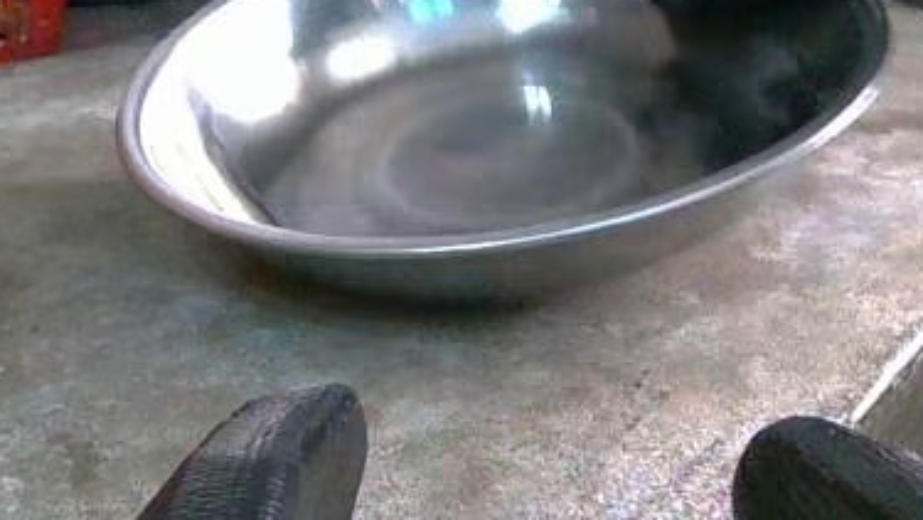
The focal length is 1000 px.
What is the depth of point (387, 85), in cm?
27.0
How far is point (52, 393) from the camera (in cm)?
17.0
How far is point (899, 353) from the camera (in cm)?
18.1
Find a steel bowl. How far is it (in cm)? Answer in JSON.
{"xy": [446, 112], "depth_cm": 26.6}
